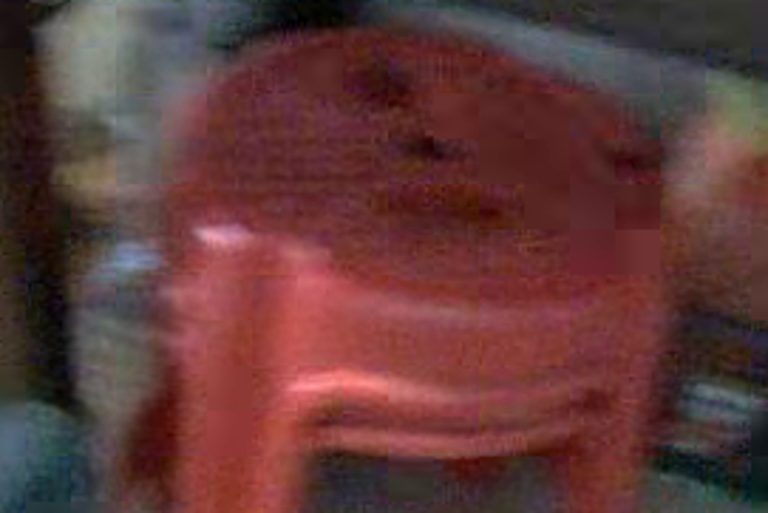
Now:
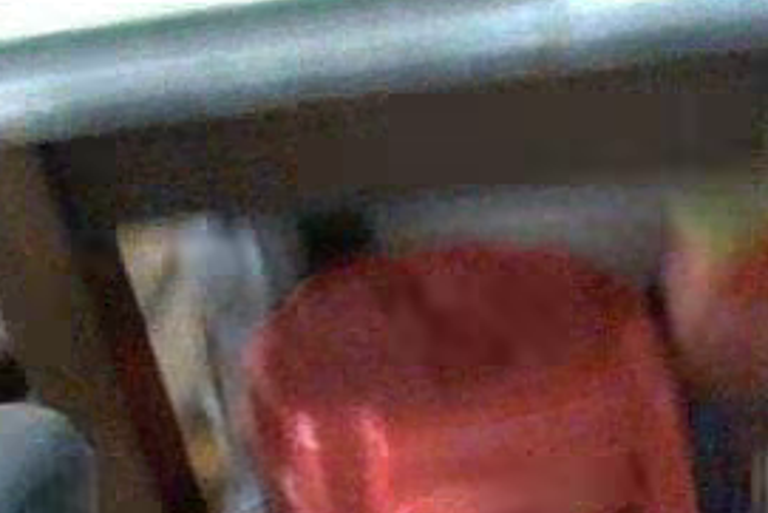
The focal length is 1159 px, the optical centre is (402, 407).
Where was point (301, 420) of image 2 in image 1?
[224, 221]
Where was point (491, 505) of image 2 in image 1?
[417, 397]
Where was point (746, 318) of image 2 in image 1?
[749, 225]
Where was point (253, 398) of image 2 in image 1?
[171, 158]
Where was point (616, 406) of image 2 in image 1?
[601, 320]
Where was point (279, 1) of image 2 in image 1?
out of view
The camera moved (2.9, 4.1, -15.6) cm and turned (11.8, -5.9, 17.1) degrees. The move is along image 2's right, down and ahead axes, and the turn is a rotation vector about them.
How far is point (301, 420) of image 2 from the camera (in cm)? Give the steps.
Same point in image 1: (224, 221)
Lens distortion: small
Without the rotation = (224, 221) rotated by (-11.8, 5.9, -17.1) degrees = (334, 501)
Shift in y = 501 - 420 = 81 px
Pixels from centre = 501 - 407 = 94 px
Depth = (focal length × move down - pixels from centre × move ahead) / shift = (1159 × 4.1 - 94 × (-15.6)) / 81 = (4751.9 - (-1466.4)) / 81 = 6218.3 / 81 = 76.8 cm
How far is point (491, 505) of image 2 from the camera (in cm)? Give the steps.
Same point in image 1: (417, 397)
Lens distortion: small
Without the rotation = (417, 397) rotated by (-11.8, 5.9, -17.1) degrees = (569, 614)
Shift in y = 614 - 505 = 109 px
Pixels from centre = 614 - 407 = 207 px
Depth = (focal length × move down - pixels from centre × move ahead) / shift = (1159 × 4.1 - 207 × (-15.6)) / 109 = (4751.9 - (-3229.2)) / 109 = 7981.1 / 109 = 73.2 cm
